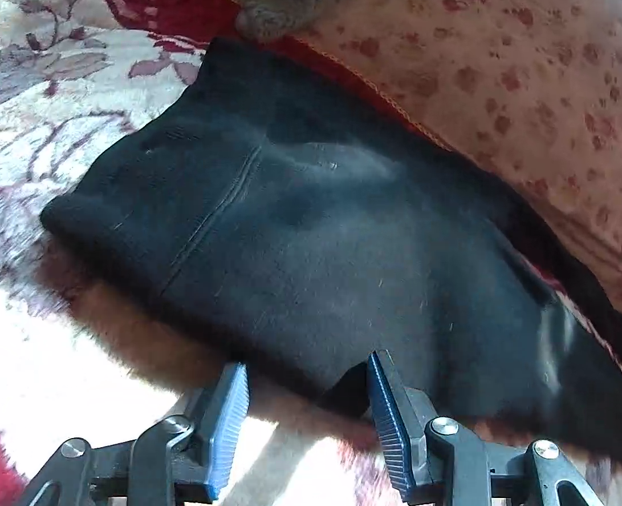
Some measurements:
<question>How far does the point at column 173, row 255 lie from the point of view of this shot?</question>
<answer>approximately 10.9 cm</answer>
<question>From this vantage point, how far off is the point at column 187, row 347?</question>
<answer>approximately 11.5 cm</answer>
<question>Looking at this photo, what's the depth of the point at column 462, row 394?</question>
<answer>approximately 13.9 cm</answer>
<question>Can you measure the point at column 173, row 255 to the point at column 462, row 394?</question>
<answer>approximately 13.4 cm</answer>
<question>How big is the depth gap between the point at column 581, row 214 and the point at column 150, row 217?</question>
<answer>approximately 24.1 cm</answer>
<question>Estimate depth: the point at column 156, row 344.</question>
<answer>approximately 11.1 cm</answer>
